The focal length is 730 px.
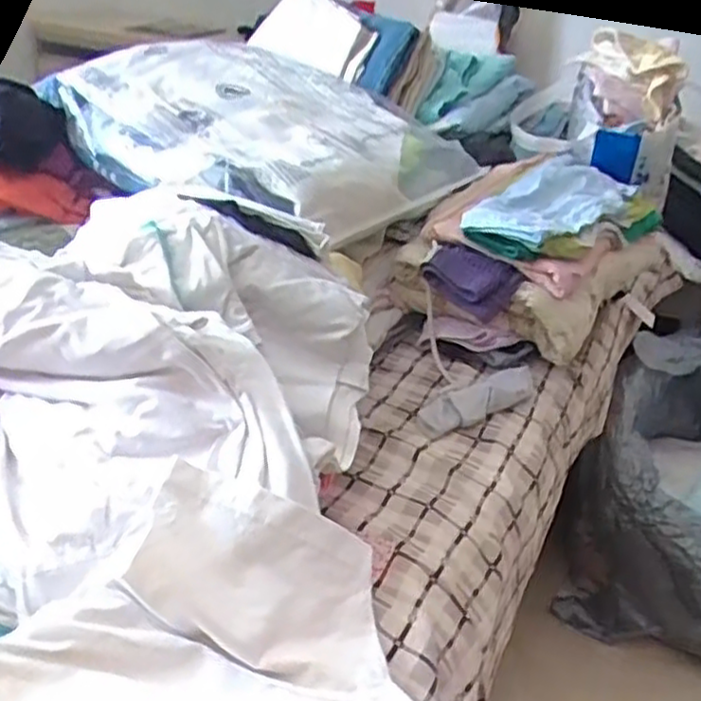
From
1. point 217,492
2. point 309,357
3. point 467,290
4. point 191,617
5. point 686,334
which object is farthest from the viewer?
point 686,334

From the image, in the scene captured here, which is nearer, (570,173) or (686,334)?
(570,173)

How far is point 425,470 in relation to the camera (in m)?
0.74

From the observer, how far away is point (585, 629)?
4.227 feet

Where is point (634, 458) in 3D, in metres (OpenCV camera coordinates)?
(0.470, 0.180, 1.217)

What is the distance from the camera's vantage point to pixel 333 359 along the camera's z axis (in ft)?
2.41

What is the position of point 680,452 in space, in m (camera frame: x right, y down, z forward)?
(0.659, 0.203, 1.467)

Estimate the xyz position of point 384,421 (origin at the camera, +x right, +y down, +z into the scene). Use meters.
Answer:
(0.037, 0.078, 0.813)

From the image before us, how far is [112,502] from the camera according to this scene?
544 mm

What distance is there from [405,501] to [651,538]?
0.61 m

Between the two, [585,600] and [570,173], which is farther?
[585,600]

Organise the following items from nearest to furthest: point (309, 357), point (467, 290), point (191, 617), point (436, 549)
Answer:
point (191, 617) < point (436, 549) < point (309, 357) < point (467, 290)

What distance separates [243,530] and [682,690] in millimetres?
995

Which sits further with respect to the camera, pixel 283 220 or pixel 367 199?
pixel 367 199

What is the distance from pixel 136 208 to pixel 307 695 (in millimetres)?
487

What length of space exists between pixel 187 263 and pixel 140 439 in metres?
0.18

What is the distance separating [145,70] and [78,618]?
33.58 inches

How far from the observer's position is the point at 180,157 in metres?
0.91

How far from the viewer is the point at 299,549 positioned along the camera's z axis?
55.8 centimetres

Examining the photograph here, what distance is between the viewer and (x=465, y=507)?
70.2 cm

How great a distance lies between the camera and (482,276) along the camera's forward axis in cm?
89.7

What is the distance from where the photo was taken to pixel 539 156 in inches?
45.80

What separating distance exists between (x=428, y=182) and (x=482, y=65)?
31.5cm
